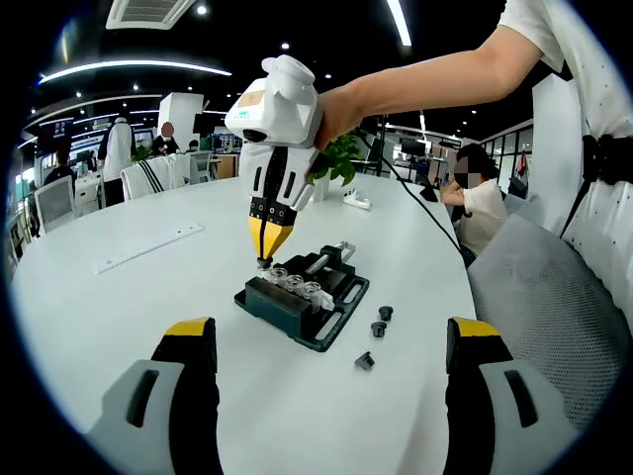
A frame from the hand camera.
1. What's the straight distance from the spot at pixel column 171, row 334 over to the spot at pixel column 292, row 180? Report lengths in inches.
6.7 inches
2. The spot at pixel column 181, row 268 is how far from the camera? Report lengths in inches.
11.1 inches
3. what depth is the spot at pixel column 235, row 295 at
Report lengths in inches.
9.7 inches
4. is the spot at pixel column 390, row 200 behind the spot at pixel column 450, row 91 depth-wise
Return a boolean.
true
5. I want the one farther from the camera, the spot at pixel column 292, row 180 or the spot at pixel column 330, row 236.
the spot at pixel column 330, row 236
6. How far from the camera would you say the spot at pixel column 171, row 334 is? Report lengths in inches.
2.6 inches
